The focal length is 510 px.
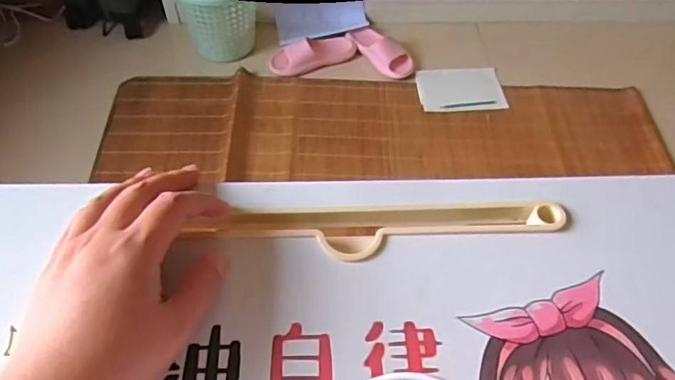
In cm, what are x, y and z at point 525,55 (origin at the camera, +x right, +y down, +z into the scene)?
(69.9, -49.8, 189.4)

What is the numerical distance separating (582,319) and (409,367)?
111mm

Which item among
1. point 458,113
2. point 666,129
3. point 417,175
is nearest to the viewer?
point 417,175

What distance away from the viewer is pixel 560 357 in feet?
0.975

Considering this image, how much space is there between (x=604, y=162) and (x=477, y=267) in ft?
4.155

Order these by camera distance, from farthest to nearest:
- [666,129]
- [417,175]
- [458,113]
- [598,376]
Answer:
[666,129] → [458,113] → [417,175] → [598,376]

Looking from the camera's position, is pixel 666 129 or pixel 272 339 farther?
pixel 666 129

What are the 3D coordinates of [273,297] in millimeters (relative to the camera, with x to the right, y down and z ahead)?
(-39, 67, 316)

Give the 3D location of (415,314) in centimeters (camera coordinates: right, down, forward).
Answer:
(4.7, 7.6, 31.0)

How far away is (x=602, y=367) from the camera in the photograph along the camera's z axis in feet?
0.965

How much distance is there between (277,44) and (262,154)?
516 millimetres

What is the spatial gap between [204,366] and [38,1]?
6.880 ft

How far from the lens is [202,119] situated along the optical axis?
4.821 feet

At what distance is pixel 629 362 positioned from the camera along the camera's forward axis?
0.971ft

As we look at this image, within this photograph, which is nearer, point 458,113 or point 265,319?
point 265,319

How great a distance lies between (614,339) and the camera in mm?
303

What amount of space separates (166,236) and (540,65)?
6.222 ft

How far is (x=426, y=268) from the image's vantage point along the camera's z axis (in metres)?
0.328

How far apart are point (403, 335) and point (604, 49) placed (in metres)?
1.941

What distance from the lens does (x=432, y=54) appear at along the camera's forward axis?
1.861m

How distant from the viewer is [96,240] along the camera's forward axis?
10.93 inches

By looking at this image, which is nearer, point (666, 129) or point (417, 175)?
point (417, 175)

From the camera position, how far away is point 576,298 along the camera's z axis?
31.8cm
